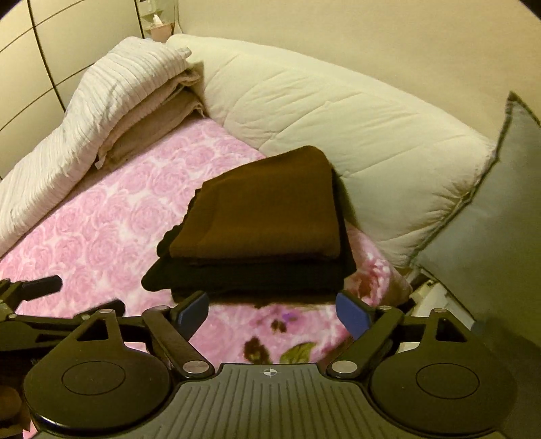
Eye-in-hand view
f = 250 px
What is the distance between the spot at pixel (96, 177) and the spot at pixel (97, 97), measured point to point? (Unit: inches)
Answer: 10.1 in
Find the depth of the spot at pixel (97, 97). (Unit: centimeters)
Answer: 54.2 cm
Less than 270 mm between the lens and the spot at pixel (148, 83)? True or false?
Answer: false
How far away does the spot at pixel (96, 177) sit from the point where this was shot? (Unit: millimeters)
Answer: 638 mm
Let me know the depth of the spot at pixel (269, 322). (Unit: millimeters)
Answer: 371 mm
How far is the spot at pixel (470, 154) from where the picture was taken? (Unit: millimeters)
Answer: 278 mm
